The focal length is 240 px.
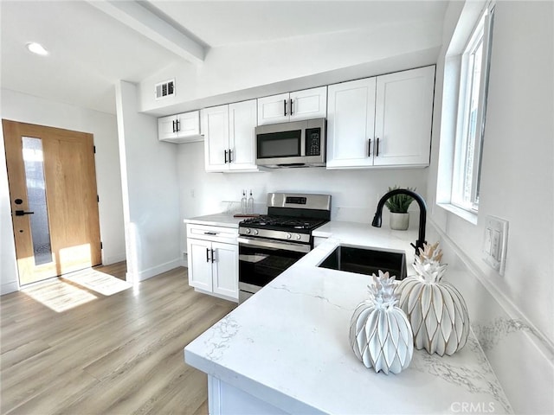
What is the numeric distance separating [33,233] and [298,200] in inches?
132

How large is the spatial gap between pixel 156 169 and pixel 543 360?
3.70 m

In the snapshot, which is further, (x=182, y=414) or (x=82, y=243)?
(x=82, y=243)

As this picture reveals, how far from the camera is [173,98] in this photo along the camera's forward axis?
2682 mm

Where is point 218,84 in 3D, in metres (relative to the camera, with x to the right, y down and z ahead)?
(-0.57, -1.20, 2.35)

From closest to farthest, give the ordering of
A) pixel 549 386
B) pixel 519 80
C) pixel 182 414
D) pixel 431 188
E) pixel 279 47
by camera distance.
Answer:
1. pixel 549 386
2. pixel 519 80
3. pixel 182 414
4. pixel 431 188
5. pixel 279 47

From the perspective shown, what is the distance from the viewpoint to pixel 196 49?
230 cm

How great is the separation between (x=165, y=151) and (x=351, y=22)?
110 inches

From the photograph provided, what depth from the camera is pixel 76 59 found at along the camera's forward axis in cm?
248

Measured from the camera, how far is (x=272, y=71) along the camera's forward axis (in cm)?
208

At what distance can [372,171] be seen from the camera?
2.39 meters

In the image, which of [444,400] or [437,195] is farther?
[437,195]

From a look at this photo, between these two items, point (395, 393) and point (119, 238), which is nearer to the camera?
point (395, 393)

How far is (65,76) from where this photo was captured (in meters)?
2.72

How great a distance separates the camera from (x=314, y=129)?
7.03 feet

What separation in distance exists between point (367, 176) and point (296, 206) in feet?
2.60

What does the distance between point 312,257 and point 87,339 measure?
6.84 feet

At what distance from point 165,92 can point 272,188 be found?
63.9 inches

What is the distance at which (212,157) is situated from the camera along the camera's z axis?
9.31ft

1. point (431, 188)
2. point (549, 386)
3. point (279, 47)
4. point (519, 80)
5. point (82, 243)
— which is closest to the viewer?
point (549, 386)

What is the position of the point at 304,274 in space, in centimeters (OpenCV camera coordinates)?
(12, 29, 104)

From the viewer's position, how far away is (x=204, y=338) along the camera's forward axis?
615mm

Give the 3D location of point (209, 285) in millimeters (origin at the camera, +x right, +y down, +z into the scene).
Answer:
(-767, 884, 2717)
